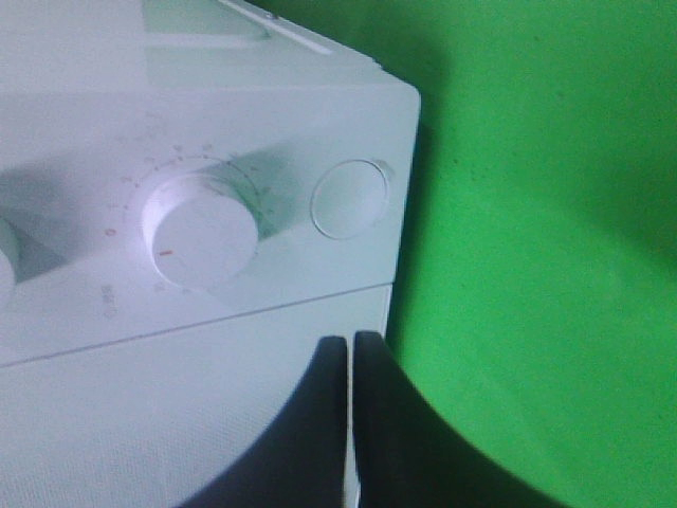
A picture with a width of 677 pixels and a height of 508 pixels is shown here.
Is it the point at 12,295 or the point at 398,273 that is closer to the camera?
the point at 12,295

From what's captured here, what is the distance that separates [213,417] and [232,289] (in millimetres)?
72

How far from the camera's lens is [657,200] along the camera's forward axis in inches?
5.61

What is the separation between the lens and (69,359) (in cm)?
19.8

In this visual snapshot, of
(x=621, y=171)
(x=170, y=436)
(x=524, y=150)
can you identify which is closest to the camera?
(x=621, y=171)

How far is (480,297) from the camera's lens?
8.35 inches

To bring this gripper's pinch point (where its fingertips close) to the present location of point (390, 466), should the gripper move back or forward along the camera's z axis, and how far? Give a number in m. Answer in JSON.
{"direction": "back", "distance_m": 0.051}

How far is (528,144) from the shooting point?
18.4 centimetres

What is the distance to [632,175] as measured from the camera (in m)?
0.15

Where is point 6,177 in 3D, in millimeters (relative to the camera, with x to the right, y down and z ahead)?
(-99, -17, 159)

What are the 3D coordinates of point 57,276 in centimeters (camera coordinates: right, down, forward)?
(-9.5, 1.4, 18.0)

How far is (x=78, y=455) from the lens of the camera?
0.733 feet

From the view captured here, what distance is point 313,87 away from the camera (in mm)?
192

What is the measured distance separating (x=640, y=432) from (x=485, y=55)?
0.447ft

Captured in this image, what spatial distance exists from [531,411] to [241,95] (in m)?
0.15

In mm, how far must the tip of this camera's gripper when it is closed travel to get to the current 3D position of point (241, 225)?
77

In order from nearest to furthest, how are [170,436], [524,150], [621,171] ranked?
[621,171], [524,150], [170,436]

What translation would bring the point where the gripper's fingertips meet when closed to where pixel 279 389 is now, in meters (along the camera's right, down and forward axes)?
(-0.029, 0.043, 0.134)

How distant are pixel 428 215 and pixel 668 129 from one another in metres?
0.11

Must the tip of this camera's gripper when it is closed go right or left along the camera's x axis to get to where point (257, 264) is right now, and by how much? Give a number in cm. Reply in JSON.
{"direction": "left", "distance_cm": 3.3}

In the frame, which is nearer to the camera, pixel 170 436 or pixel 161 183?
pixel 161 183

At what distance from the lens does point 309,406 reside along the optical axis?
85mm

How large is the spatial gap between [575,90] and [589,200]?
0.112 feet

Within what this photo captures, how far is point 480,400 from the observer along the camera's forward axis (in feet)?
0.71

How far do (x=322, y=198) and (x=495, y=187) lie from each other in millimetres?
66

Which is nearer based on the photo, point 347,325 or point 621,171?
point 621,171

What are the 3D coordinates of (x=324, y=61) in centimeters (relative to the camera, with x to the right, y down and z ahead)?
(-0.6, -7.5, 23.0)
